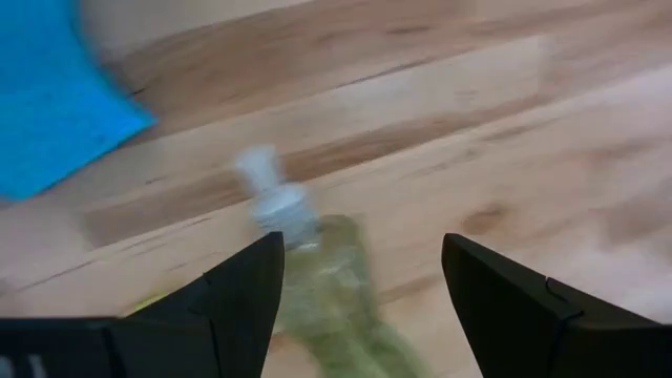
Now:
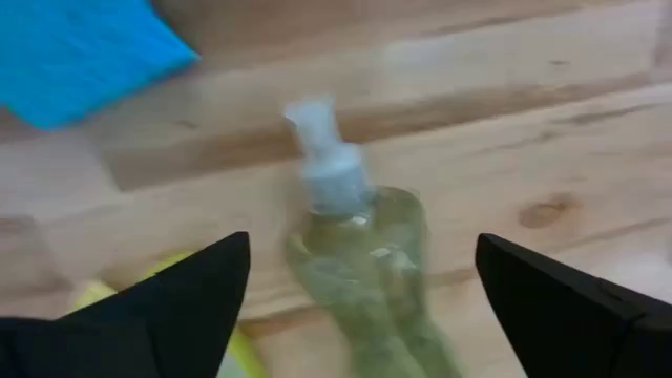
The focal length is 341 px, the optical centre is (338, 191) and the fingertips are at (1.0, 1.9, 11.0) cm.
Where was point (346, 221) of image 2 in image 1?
[296, 249]
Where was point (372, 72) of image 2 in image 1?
[310, 118]
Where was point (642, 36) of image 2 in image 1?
[528, 65]
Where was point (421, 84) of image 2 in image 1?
[354, 123]
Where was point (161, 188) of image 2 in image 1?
[130, 240]
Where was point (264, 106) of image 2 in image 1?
[218, 157]
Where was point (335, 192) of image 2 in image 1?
[282, 225]
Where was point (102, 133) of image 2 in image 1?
[74, 198]
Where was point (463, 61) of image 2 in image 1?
[387, 100]
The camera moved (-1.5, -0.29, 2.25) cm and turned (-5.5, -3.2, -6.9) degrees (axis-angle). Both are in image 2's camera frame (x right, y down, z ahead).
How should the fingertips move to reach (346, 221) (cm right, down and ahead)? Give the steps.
Match in image 1: (296, 249)
Lens distortion: small
Without the rotation = (296, 249) rotated by (5.5, 3.2, 6.9) degrees = (311, 211)
Parallax in x = 311 − 346 = -35 px
Pixels from centre = 311 − 338 = -27 px
Depth = (focal length × move right − pixels from centre × move ahead) ÷ parallax = (341 × (-1.5) − (-27) × 2.25) ÷ (-35) = (-511.5 − (-60.75)) ÷ (-35) = -450.75 ÷ (-35) = 12.9 cm
Right of the camera = (x − centre x) × depth ÷ focal length = (346 − 338) × 12.9 ÷ 341 = 0.3 cm
Down from the camera = (y − centre y) × depth ÷ focal length = (221 − 191) × 12.9 ÷ 341 = 1.1 cm
From the fingertips = (right, down, depth) − fingertips = (0.3, 1.1, 12.9) − (1.0, 1.9, 11.0) = (-0.7, -0.8, 1.9) cm
Between the fingers? no
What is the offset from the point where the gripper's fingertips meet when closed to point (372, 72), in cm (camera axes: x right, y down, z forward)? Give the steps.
Match in image 1: (310, 118)
Lens distortion: small
Without the rotation = (310, 118) rotated by (5.5, 3.2, 6.9) degrees = (340, 81)
Parallax in x = 340 − 372 = -32 px
Pixels from centre = 340 − 338 = 2 px
Depth = (focal length × move right − pixels from centre × move ahead) ÷ parallax = (341 × (-1.5) − 2 × 2.25) ÷ (-32) = (-511.5 − 4.5) ÷ (-32) = -516 ÷ (-32) = 16.1 cm
Right of the camera = (x − centre x) × depth ÷ focal length = (372 − 338) × 16.1 ÷ 341 = 1.6 cm
Down from the camera = (y − centre y) × depth ÷ focal length = (72 − 191) × 16.1 ÷ 341 = -5.6 cm
From the fingertips = (right, down, depth) − fingertips = (1.6, -5.6, 16.1) − (1.0, 1.9, 11.0) = (0.6, -7.5, 5.1) cm
Between the fingers? no
